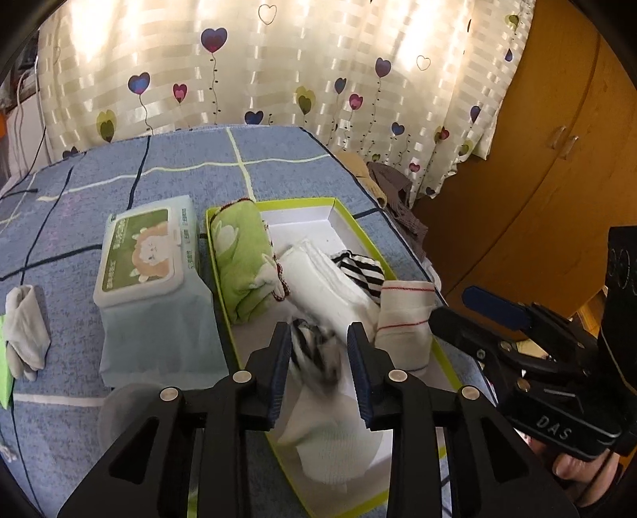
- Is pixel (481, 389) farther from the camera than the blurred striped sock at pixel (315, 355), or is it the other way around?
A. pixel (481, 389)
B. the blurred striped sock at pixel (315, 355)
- A.
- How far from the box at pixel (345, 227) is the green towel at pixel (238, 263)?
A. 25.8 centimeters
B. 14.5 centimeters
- B.
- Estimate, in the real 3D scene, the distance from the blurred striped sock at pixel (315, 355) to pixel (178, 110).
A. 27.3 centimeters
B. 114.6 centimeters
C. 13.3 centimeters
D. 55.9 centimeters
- D.
